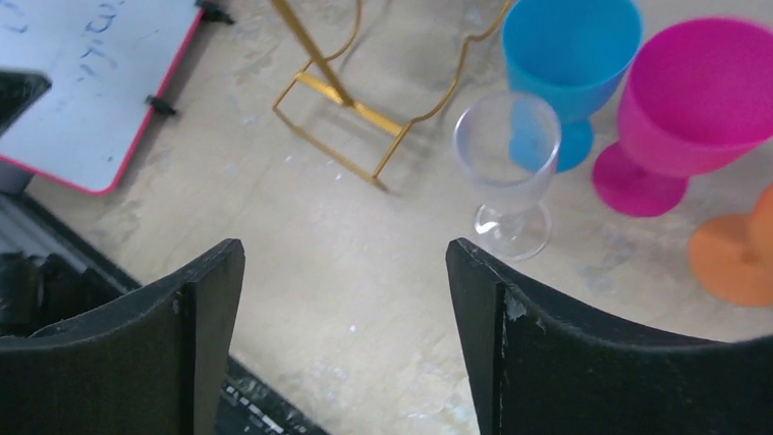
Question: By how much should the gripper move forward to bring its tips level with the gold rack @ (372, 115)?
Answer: about 267 mm

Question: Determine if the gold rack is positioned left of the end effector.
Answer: no

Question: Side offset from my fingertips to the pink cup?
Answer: 238 mm right

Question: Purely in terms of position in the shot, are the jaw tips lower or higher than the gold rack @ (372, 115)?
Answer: lower

